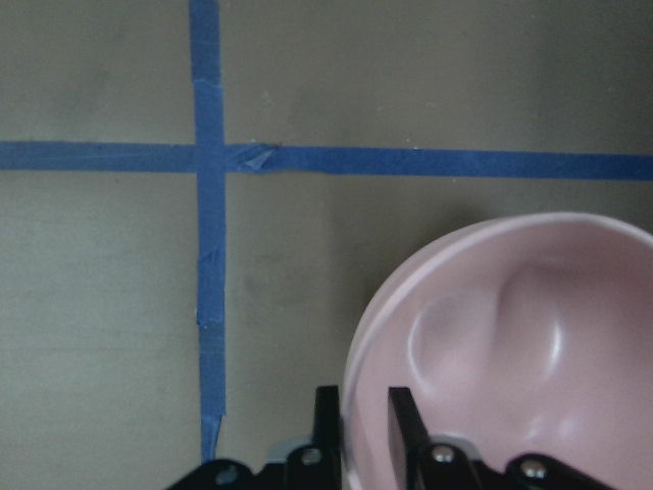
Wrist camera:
Prompt: distance the surface at x=10, y=294 and the surface at x=235, y=92
A rough figure will do. Tell me briefly.
Response: They're about 4 inches apart.

Prompt: What is the distance between the camera and the surface at x=633, y=392? A rough figure will do. Tell me briefly.
Response: 6 inches.

Prompt: What's the camera's distance to the surface at x=10, y=294? A rough figure will do. Tell me briefly.
Response: 7 inches.

Prompt: Along the viewing direction, how far away is the surface at x=359, y=63? A rough figure will do. Tell me briefly.
Response: It's 7 inches away.

Prompt: What distance separates the surface at x=235, y=92 from the camera? A rough figure will do. Tell me briefly.
Response: It's roughly 7 inches from the lens.

Prompt: I need the actual distance from the surface at x=52, y=133 to the surface at x=633, y=392, not the on-screen one. A rough figure will do. Tell me briefly.
Response: Best guess: 9 inches.

